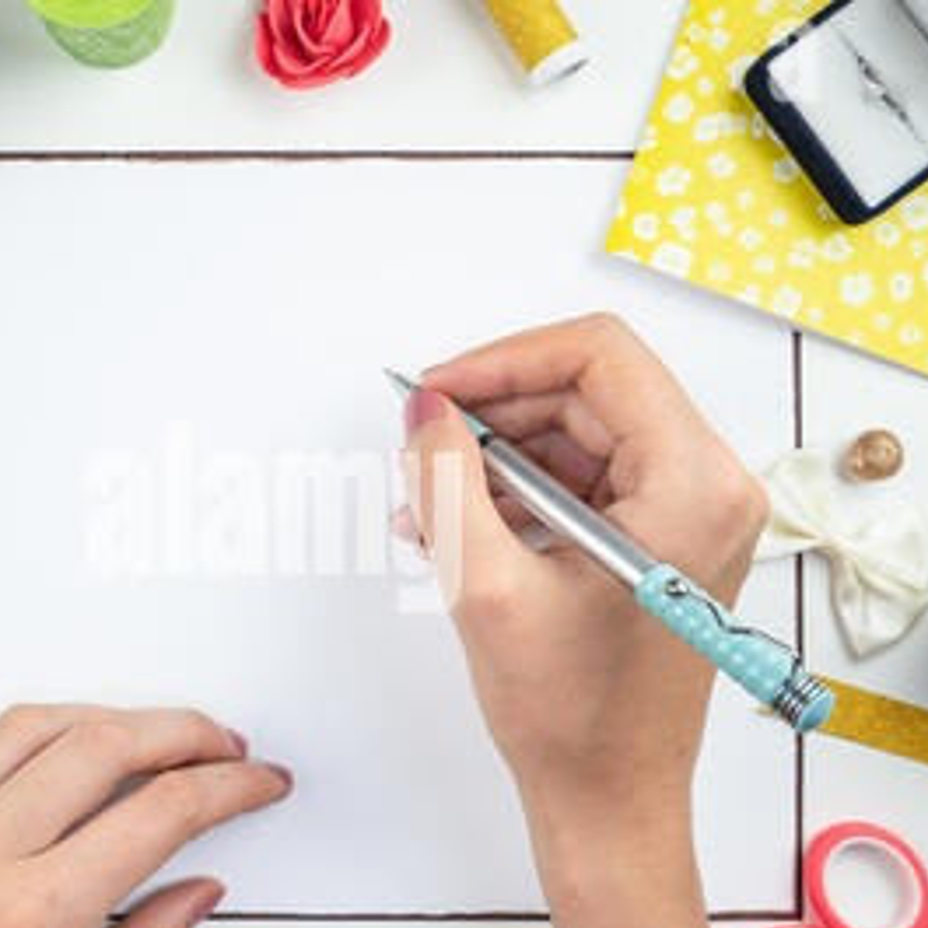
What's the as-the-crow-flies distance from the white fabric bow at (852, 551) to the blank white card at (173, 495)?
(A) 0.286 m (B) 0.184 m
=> (B) 0.184 m
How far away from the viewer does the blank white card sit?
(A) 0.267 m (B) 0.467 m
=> (B) 0.467 m
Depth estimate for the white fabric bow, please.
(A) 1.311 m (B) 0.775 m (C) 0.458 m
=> (C) 0.458 m
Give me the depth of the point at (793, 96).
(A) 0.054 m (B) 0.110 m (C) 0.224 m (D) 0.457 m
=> (D) 0.457 m
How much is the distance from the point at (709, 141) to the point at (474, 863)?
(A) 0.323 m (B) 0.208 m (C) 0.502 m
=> (B) 0.208 m
